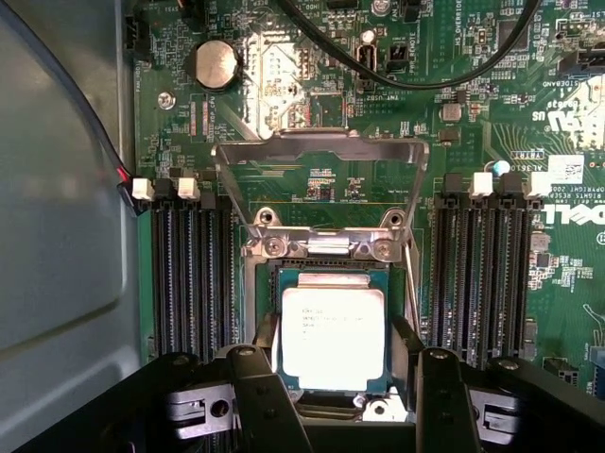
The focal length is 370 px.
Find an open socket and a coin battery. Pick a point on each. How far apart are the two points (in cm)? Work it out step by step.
Open socket: pixel (326, 260), depth: about 16.0 cm
Coin battery: pixel (215, 64), depth: about 16.0 cm
Gap across the image: about 9.7 cm
Depth gap = 16.0 - 16.0 = 0.0 cm
Total distance = sqrt(gap across the image^2 + depth gap^2) = sqrt(9.7^2 + 0.0^2) = 9.7 cm
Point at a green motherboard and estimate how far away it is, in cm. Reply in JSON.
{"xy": [285, 85], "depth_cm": 16.2}
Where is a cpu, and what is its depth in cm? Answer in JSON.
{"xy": [333, 341], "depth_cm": 15.0}
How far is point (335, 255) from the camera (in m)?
0.159
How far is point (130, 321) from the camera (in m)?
0.175
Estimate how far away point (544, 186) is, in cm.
13.4
